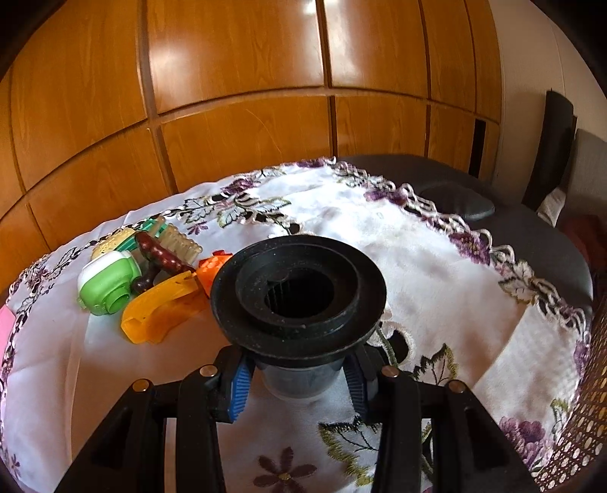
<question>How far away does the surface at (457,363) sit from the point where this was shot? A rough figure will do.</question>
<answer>11 centimetres.</answer>
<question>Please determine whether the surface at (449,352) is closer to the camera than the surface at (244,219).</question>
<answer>Yes.</answer>
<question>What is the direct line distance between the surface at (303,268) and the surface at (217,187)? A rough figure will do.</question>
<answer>33 centimetres.</answer>
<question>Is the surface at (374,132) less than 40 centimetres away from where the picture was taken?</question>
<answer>No.</answer>
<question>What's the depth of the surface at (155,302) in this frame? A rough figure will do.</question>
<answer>14 centimetres.</answer>
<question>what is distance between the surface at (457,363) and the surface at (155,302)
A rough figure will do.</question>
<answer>20 centimetres.</answer>
